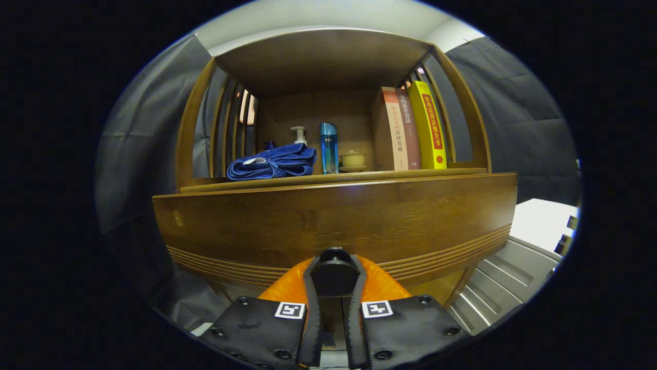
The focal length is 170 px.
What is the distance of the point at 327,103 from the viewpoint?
58.1 cm

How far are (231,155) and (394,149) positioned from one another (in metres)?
0.47

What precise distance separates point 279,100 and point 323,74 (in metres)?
0.23

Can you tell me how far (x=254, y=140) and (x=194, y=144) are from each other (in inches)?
26.65

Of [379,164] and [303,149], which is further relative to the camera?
[379,164]

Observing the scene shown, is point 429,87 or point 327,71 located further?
point 327,71

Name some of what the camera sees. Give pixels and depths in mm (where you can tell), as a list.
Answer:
- folded blue towel (272, 163): 337 mm
- blue bottle (329, 146): 549 mm
- small lidded cup (353, 159): 518 mm
- countertop (334, 177)
- pump bottle (299, 135): 570 mm
- drawer knob (335, 271)

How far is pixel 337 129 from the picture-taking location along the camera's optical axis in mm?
595

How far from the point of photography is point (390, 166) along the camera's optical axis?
1.491ft

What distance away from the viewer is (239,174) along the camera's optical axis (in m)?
0.35

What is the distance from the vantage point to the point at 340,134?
598 millimetres

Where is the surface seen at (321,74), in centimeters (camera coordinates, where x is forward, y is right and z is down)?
(45.4, -4.4, -47.3)

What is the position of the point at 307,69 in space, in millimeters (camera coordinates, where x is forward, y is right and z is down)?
(410, -88, -465)

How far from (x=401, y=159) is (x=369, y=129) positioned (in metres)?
0.25

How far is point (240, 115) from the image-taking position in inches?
17.63

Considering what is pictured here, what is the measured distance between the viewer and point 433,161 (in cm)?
35.6

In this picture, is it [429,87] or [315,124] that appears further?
[315,124]

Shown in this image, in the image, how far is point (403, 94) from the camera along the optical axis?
39.4 centimetres
